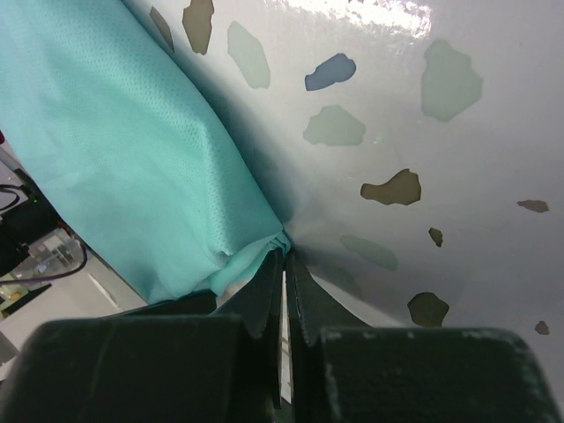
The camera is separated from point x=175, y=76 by 114 millimeters.
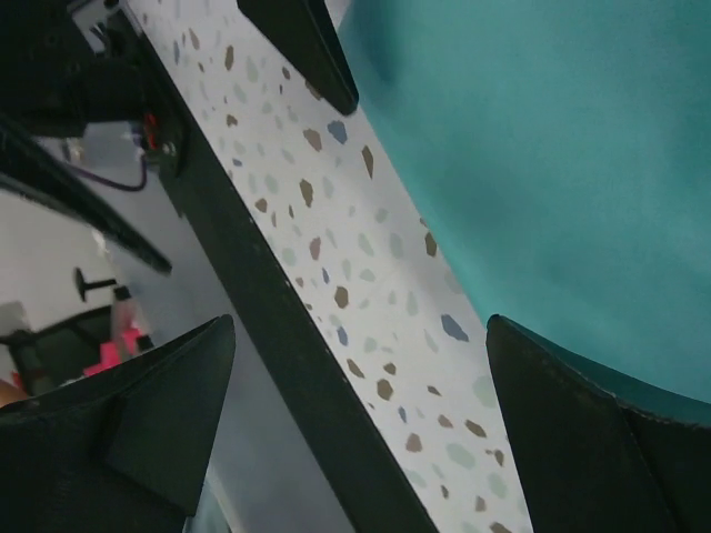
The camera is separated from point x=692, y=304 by 149 millimeters.
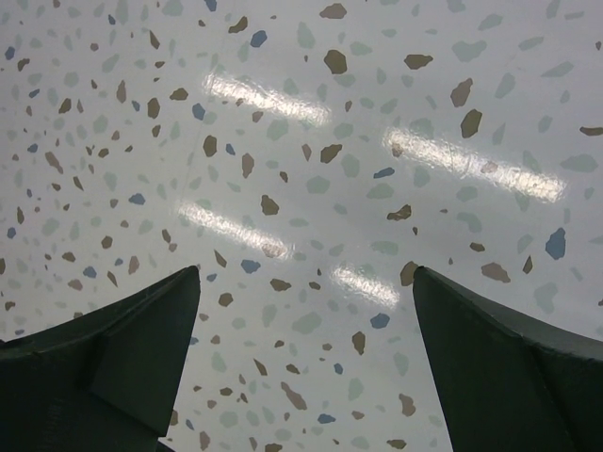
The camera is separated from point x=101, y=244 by 382 millimeters.
